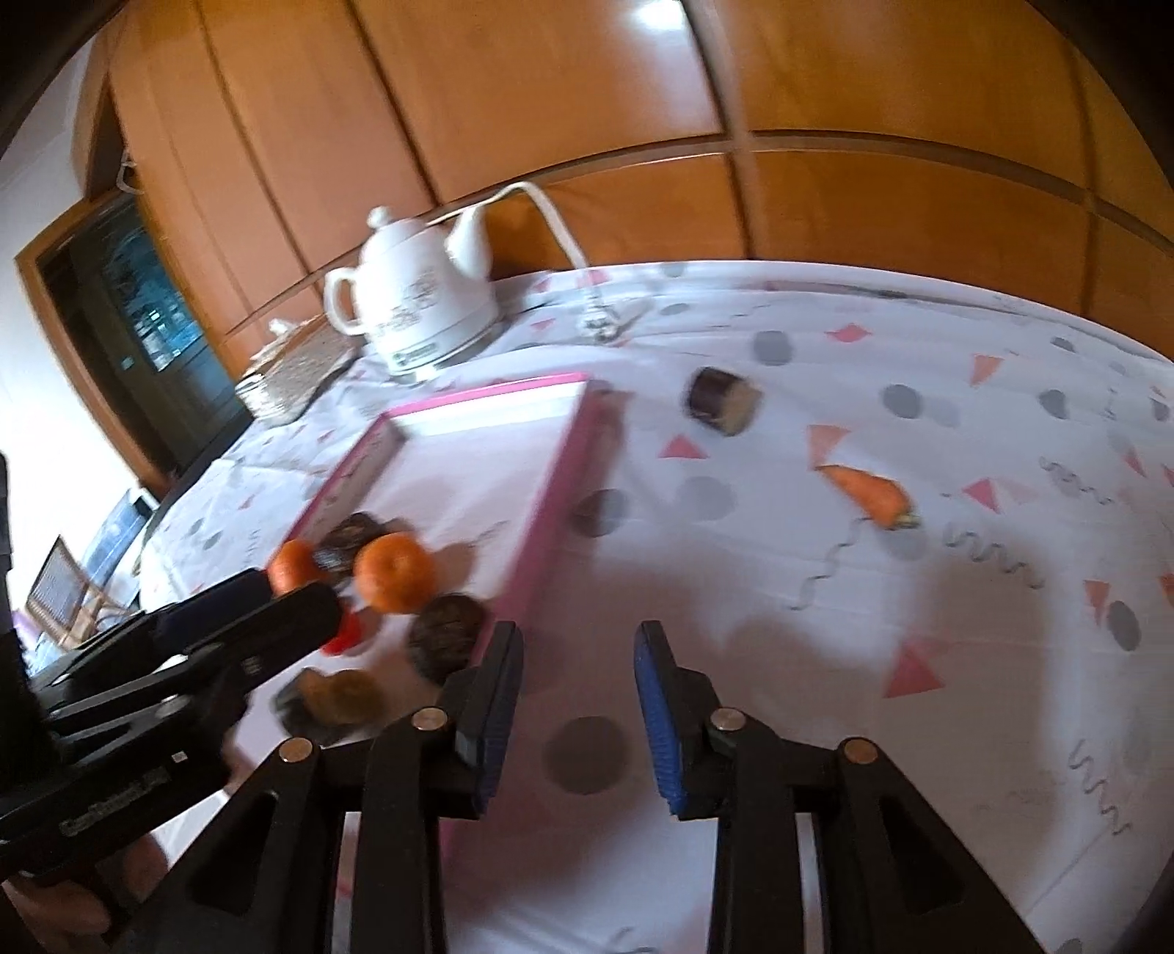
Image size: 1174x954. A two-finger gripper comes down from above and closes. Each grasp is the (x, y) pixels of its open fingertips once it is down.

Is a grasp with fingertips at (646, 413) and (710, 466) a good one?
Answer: No

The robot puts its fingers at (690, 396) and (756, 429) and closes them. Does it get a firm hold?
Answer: Yes

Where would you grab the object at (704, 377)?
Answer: [[702, 436], [759, 396]]

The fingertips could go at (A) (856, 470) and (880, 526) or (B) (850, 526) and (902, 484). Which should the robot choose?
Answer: B

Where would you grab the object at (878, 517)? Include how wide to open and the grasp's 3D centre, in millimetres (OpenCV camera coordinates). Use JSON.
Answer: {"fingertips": [[836, 534], [900, 471]], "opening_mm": 62, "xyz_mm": [144, -6, 185]}

